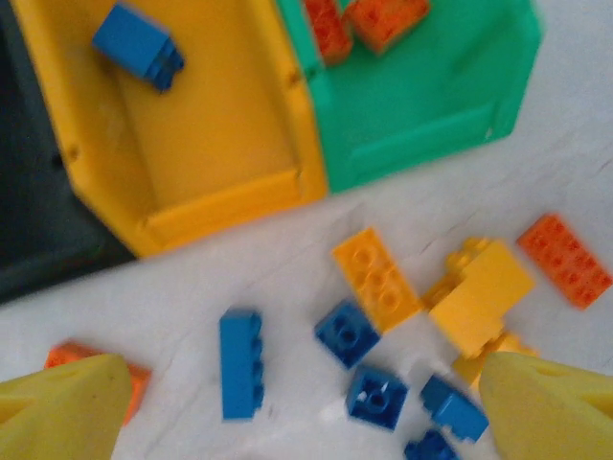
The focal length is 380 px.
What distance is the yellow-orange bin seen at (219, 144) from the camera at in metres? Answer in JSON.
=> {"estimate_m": 0.257}
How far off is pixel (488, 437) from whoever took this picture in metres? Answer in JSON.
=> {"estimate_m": 0.263}
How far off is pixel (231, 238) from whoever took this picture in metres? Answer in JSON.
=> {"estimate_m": 0.262}
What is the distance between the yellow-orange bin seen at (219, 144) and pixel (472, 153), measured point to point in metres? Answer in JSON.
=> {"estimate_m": 0.176}
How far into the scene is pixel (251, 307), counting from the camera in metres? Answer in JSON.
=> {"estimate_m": 0.262}
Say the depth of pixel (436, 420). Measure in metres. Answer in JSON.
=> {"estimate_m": 0.233}
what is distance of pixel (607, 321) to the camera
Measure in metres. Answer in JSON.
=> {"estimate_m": 0.263}
